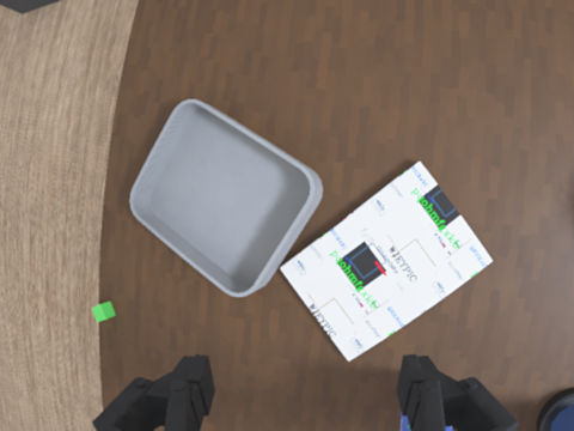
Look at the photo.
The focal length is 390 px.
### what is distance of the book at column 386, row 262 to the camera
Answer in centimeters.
Around 42 centimeters

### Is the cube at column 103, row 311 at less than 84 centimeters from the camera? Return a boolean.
True

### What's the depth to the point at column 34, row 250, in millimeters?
Around 1483 millimeters

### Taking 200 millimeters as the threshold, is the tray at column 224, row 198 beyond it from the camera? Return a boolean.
True

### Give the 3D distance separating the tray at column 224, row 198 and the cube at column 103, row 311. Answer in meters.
Around 0.26 meters

